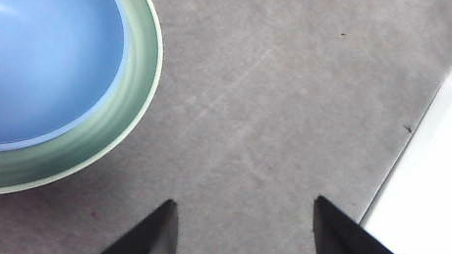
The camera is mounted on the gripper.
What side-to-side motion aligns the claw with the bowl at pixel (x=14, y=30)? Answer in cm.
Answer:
Left 14.8 centimeters.
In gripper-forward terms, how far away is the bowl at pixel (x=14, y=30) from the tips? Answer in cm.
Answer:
17.6 centimeters.
